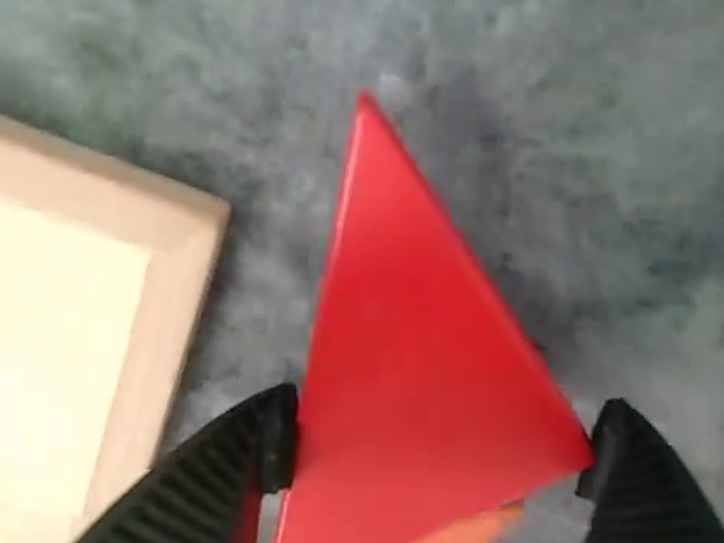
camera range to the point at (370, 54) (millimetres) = 106
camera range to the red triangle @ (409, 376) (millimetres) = 104
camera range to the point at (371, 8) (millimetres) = 103
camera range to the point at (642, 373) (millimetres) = 130
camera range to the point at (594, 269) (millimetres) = 121
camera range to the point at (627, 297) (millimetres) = 123
